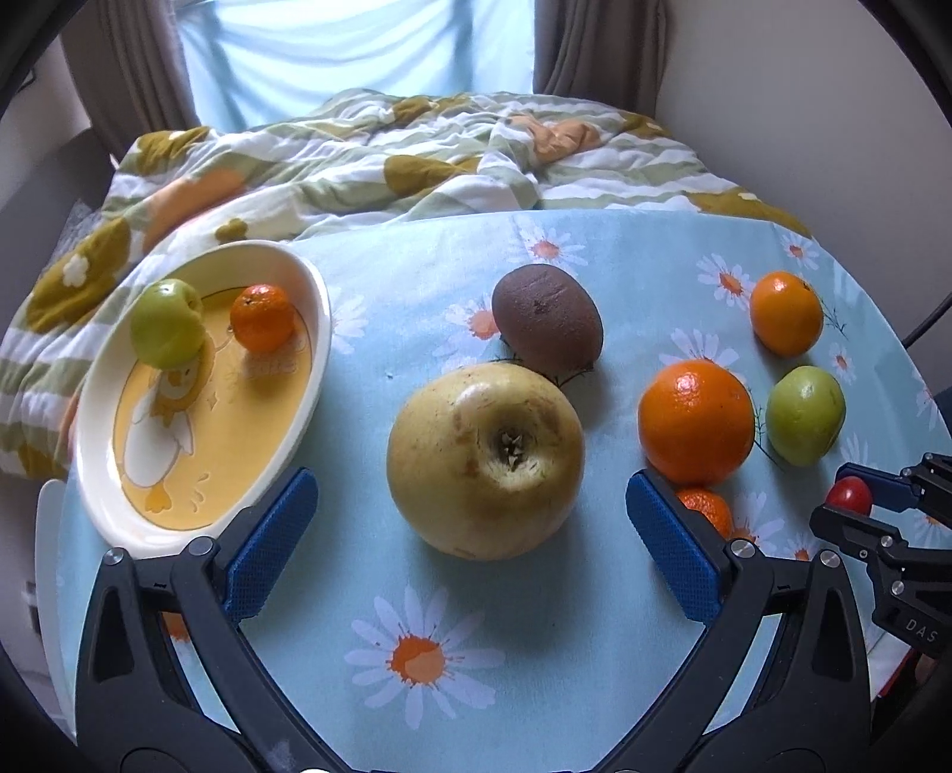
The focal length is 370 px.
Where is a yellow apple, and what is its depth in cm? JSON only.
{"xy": [487, 446], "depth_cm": 10.1}
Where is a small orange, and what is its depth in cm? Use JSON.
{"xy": [695, 411], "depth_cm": 12.3}
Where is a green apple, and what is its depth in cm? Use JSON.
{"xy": [166, 326], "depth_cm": 15.2}
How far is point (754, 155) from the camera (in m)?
0.636
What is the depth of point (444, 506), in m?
0.098
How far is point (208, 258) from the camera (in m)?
0.197
